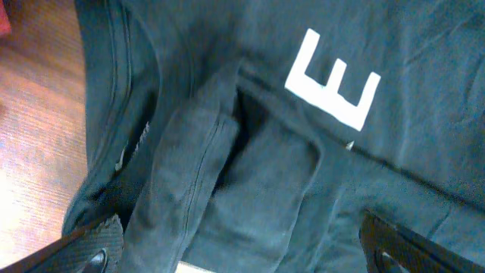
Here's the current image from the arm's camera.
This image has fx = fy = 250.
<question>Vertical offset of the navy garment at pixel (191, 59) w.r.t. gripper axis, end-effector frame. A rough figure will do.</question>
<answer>Up 5 cm</answer>
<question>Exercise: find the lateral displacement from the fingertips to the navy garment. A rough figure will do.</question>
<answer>Left 4 cm</answer>
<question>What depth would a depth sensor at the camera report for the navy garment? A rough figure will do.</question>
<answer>17 cm</answer>
